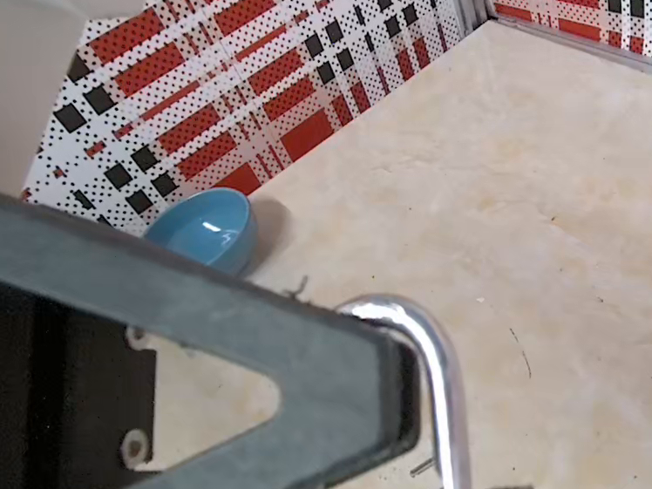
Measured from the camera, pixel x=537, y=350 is 16.3 inches away.
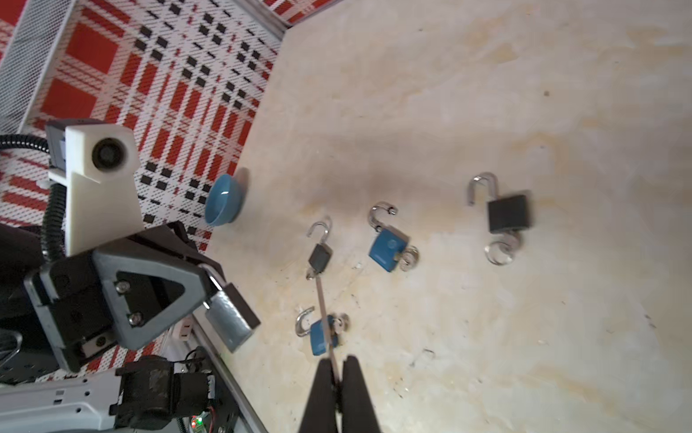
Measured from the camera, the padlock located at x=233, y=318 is 6.4 inches away.
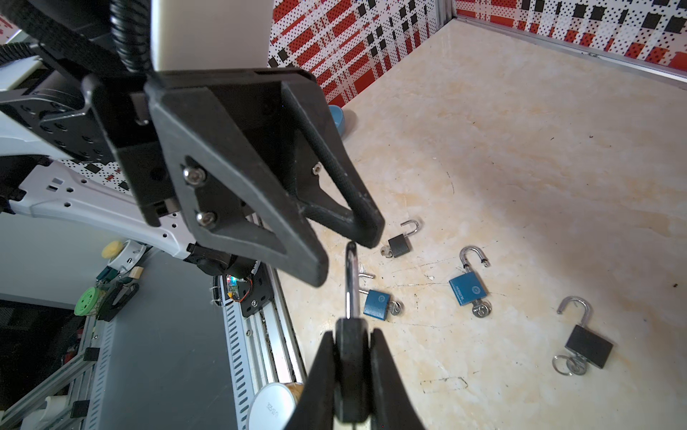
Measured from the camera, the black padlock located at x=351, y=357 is 3.1 inches away.
